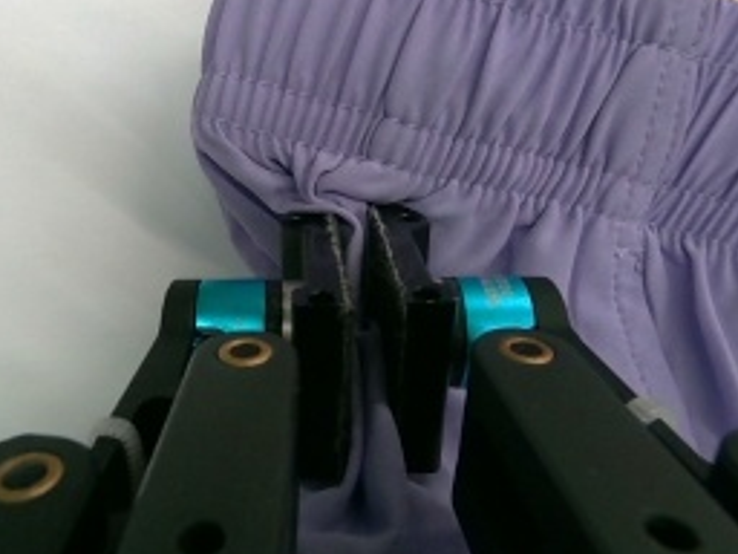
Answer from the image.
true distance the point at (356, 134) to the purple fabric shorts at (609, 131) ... 64mm
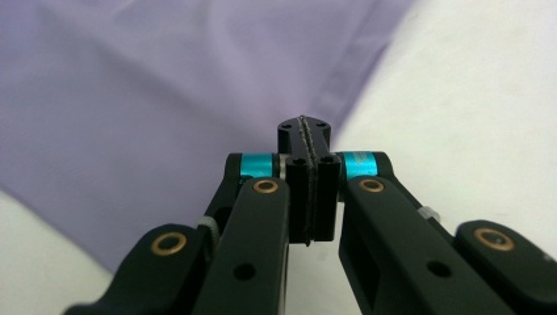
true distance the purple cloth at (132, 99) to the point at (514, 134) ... 278mm
